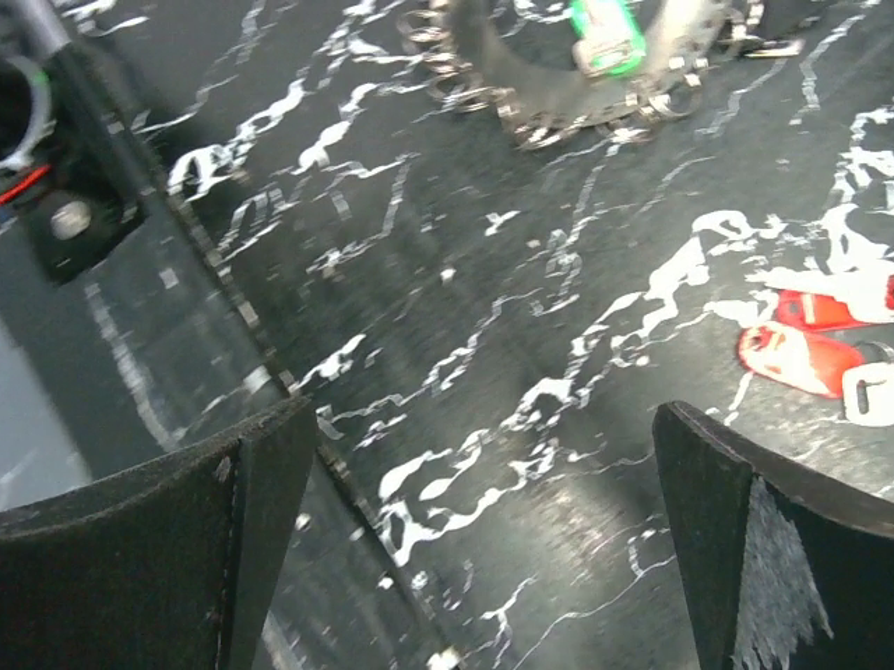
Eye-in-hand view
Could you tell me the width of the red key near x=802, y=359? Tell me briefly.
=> Just about 23 mm.
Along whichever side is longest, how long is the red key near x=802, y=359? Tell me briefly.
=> It measures roughly 41 mm.
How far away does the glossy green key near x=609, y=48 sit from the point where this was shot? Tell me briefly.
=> Depth: 273 mm.
